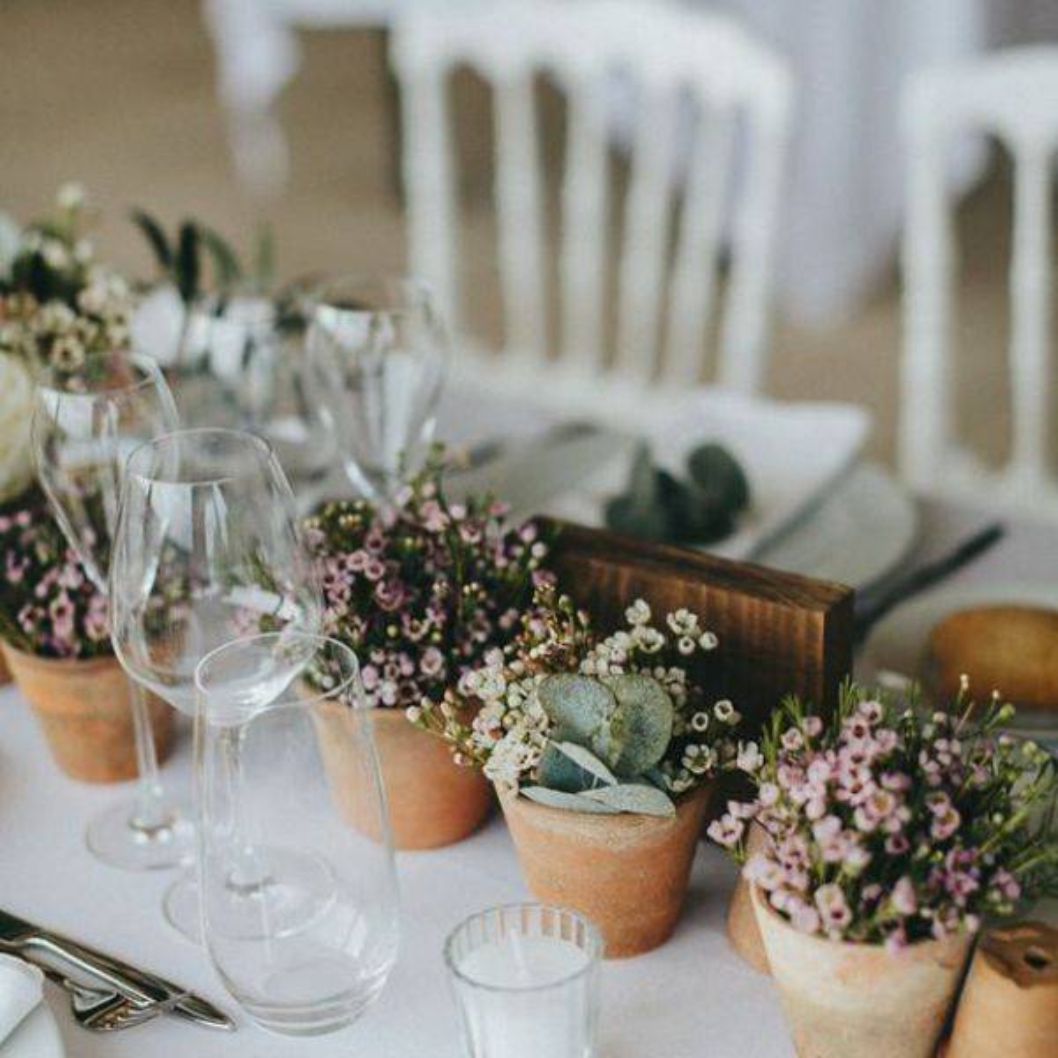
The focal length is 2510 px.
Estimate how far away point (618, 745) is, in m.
0.834
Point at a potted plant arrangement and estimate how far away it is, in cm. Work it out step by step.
Position in the image: (422, 630)
Opposite edges: (418, 845), (436, 450)
Size in pixels = √((436 - 418)² + (845 - 450)²) = 395 px
Physical size ≈ 14.5 cm
Depth = focal length × physical size / size in pixels = 2510 × 14.5 / 395 = 92.1 cm
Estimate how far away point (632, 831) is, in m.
0.844
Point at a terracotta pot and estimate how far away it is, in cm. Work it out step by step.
Position in the image: (610, 866)
Opposite edges: (512, 836), (686, 887)
Size in pixels = √((686 - 512)² + (887 - 836)²) = 181 px
Physical size ≈ 6.2 cm
Depth = focal length × physical size / size in pixels = 2510 × 6.2 / 181 = 86.0 cm
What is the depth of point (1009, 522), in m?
1.195
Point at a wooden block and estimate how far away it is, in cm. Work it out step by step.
Position in the image: (730, 607)
Opposite edges: (554, 547), (850, 670)
Size in pixels = √((850 - 554)² + (670 - 547)²) = 321 px
Physical size ≈ 11.6 cm
Depth = focal length × physical size / size in pixels = 2510 × 11.6 / 321 = 90.7 cm
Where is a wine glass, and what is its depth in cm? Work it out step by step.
Position in the image: (89, 522)
Opposite edges: (89, 357), (145, 868)
Size in pixels = √((145 - 89)² + (868 - 357)²) = 514 px
Physical size ≈ 19.7 cm
Depth = focal length × physical size / size in pixels = 2510 × 19.7 / 514 = 96.2 cm
